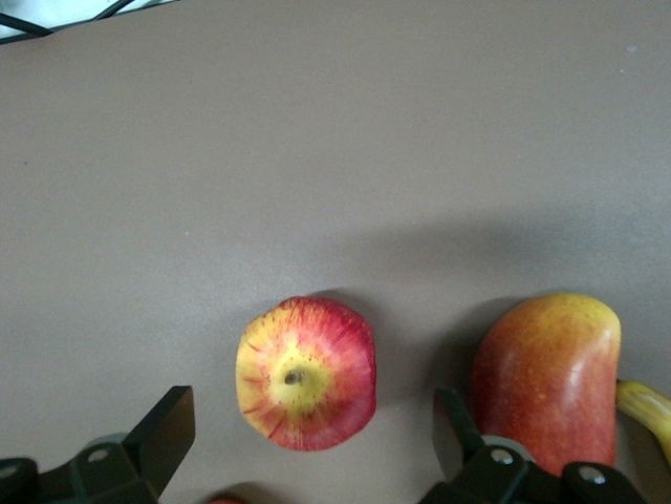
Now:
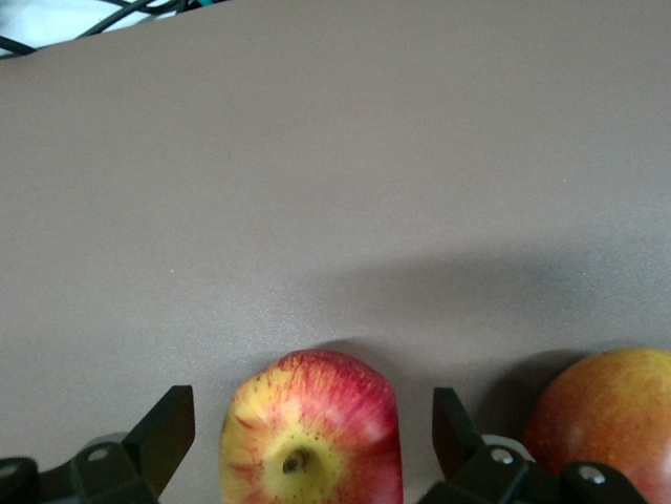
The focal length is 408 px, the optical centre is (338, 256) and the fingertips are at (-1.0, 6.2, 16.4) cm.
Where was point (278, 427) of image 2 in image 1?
[281, 351]
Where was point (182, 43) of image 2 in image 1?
[187, 28]
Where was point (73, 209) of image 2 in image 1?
[96, 179]
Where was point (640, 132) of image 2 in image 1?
[584, 115]
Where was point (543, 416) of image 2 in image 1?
[487, 345]
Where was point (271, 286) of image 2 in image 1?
[271, 245]
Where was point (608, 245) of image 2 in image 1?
[552, 211]
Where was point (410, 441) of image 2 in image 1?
[385, 368]
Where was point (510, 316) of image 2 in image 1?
[469, 270]
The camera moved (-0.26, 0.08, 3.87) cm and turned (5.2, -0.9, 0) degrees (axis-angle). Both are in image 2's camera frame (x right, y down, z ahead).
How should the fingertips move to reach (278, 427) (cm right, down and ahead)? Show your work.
Same point in image 1: (281, 351)
Lens distortion: small
With the camera's turn undone = (281, 351) rotated by (-5.2, 0.9, 0) degrees = (286, 391)
Disparity in y = 391 − 427 = -36 px
Pixels from centre = 391 − 256 = 135 px
Depth = (focal length × move down − pixels from centre × move ahead) ÷ disparity = (408 × 0.08 − 135 × 3.87) ÷ (-36) = (32.64 − 522.45) ÷ (-36) = -489.81 ÷ (-36) = 13.6 cm
Right of the camera = (x − centre x) × depth ÷ focal length = (278 − 338) × 13.6 ÷ 408 = -2.0 cm
Down from the camera = (y − centre y) × depth ÷ focal length = (427 − 256) × 13.6 ÷ 408 = 5.7 cm
Offset = (right, down, depth) − fingertips = (-2.0, 5.7, 13.6) − (-1.0, 6.2, 16.4) = (-1.0, -0.5, -2.8) cm
Between the fingers? maybe
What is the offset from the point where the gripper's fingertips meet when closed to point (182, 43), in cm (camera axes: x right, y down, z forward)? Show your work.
Same point in image 1: (187, 28)
Lens distortion: small
With the camera's turn undone = (187, 28) rotated by (-5.2, 0.9, 0) degrees = (201, 75)
Disparity in y = 75 − 43 = 32 px
Pixels from centre = 75 − 256 = -181 px
Depth = (focal length × move down − pixels from centre × move ahead) ÷ disparity = (408 × 0.08 − (-181) × 3.87) ÷ 32 = (32.64 − (-700.47)) ÷ 32 = 733.11 ÷ 32 = 22.9 cm
Right of the camera ≈ -8.9 cm
Down from the camera ≈ -12.1 cm
Offset = (right, down, depth) − fingertips = (-8.9, -12.1, 22.9) − (-1.0, 6.2, 16.4) = (-7.9, -18.3, 6.5) cm
Between the fingers? no
